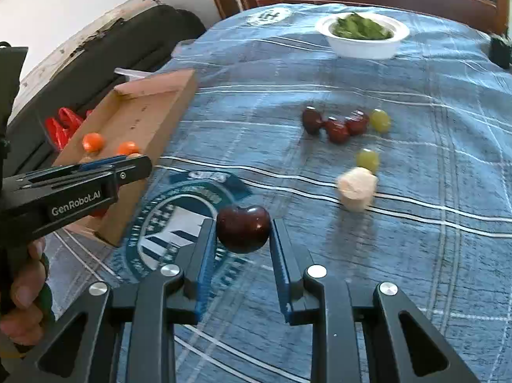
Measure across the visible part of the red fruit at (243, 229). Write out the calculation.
Physical size: about 2.4 cm
Opposite edges: (243, 207), (243, 253)
Apparent size = 253 - 207 = 46 px
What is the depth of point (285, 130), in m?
0.262
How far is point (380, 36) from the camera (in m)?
0.254
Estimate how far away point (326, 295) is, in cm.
6.2
